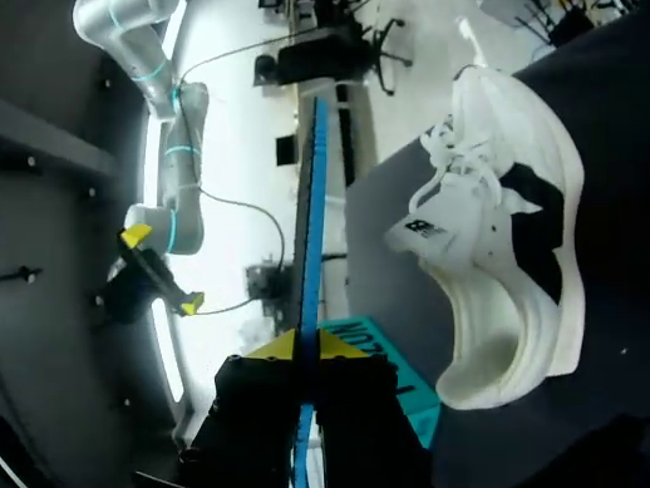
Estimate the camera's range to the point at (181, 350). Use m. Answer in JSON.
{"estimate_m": 3.05}
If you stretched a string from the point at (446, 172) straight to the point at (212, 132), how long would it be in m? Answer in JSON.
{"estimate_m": 3.33}
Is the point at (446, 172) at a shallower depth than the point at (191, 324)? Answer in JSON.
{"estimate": true}
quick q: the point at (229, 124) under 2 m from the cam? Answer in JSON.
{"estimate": false}
